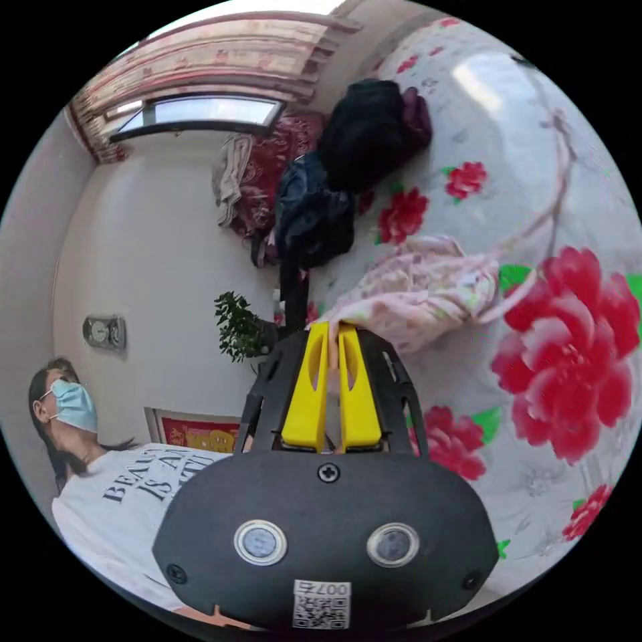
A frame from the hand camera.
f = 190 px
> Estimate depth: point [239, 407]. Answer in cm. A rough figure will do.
Maybe 143 cm.
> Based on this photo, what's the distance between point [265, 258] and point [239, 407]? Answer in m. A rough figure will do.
I get 1.21 m.
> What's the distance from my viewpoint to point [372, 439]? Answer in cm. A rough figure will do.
That's 6 cm.
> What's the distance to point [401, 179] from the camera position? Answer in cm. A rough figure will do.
Roughly 31 cm from the viewpoint.
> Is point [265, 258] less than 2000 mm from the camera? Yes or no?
yes
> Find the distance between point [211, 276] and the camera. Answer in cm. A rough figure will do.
Depth: 125 cm.
